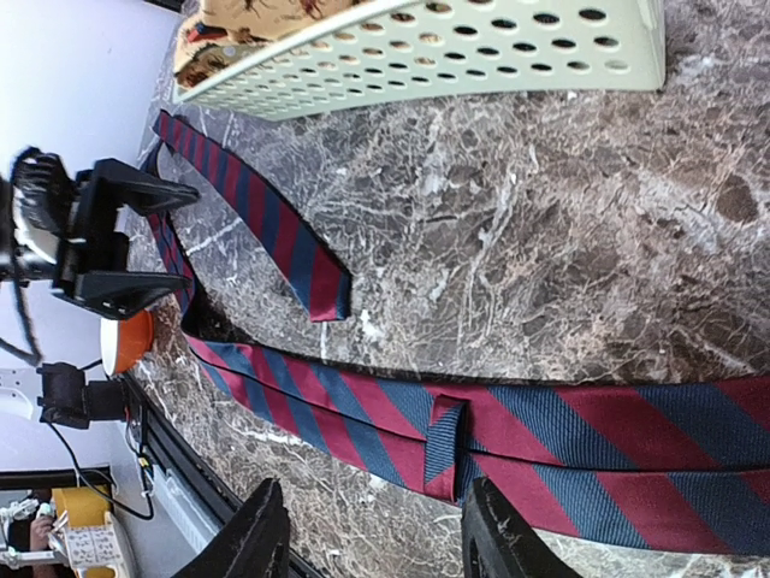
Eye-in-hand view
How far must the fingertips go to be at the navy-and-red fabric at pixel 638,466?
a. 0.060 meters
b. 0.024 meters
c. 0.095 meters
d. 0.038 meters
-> c.
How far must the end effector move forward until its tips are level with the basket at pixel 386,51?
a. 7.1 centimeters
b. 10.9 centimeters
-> b.
